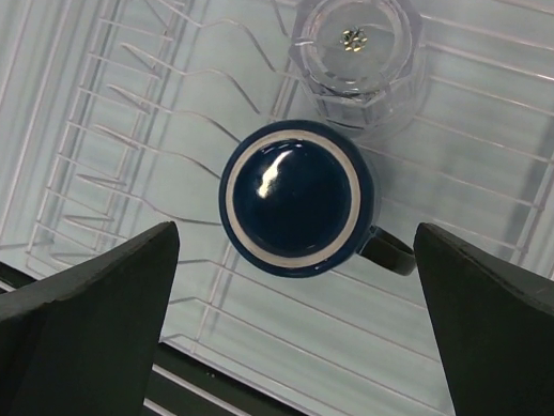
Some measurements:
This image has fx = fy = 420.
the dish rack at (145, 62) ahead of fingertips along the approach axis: 0.226m.
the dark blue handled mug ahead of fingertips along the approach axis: 0.048m.
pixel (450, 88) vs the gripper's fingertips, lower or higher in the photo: Higher.
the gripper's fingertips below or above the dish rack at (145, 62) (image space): Below.
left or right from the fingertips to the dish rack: Left.
